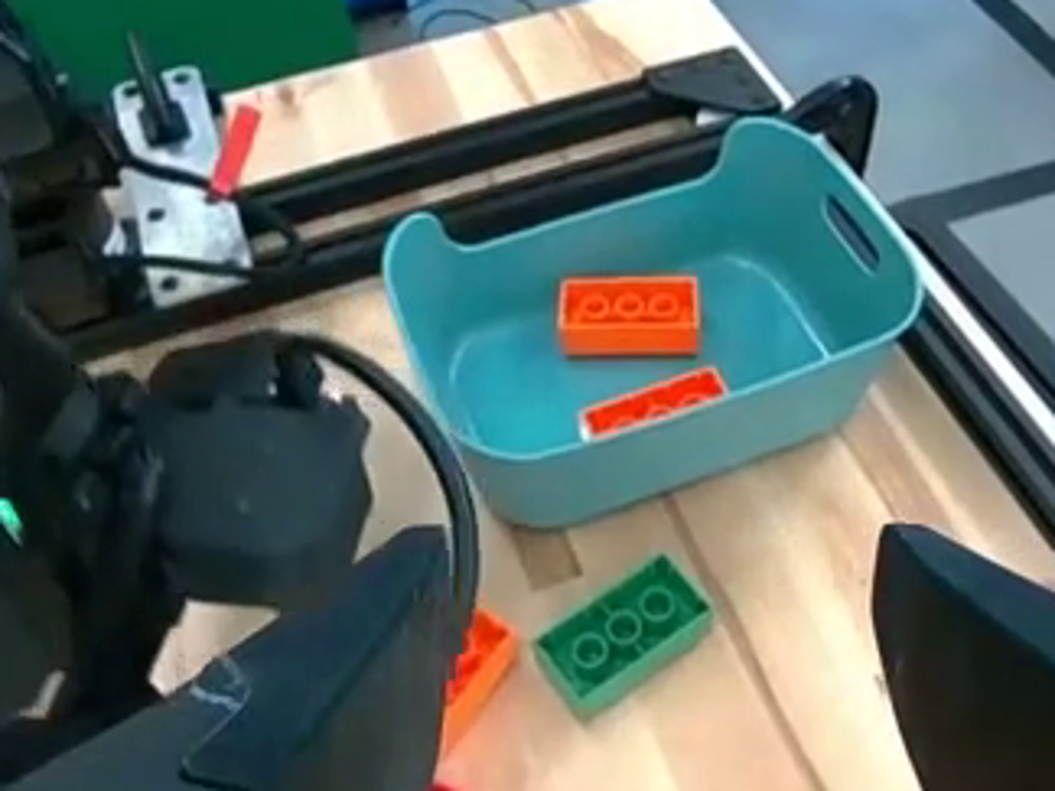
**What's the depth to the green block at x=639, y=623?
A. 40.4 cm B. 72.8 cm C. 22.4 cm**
A. 40.4 cm

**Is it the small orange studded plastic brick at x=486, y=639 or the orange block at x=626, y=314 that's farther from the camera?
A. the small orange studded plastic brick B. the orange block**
B. the orange block

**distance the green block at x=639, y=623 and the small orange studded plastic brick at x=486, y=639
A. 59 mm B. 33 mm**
A. 59 mm

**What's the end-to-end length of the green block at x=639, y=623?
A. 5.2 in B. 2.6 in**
B. 2.6 in

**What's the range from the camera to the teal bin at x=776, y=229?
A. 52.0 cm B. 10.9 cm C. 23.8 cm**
A. 52.0 cm

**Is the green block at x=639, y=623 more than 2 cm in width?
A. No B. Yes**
B. Yes

